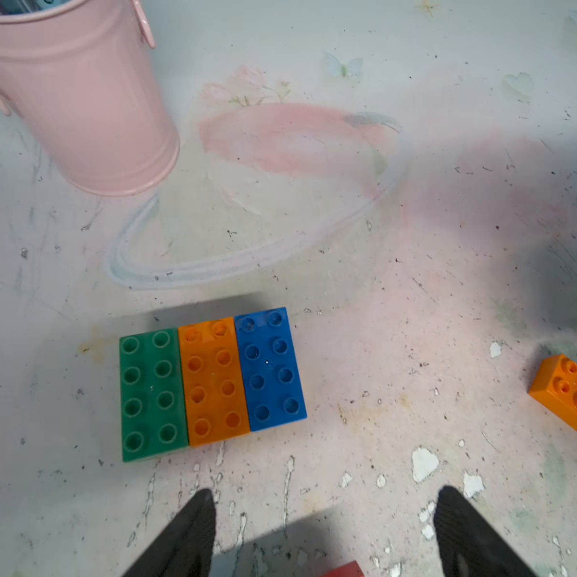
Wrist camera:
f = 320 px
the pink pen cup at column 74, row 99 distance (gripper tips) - 0.234 metres
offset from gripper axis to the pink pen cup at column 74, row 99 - left 0.143 metres and up 0.104 metres
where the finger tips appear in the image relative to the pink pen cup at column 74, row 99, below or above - below
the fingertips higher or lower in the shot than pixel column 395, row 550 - higher
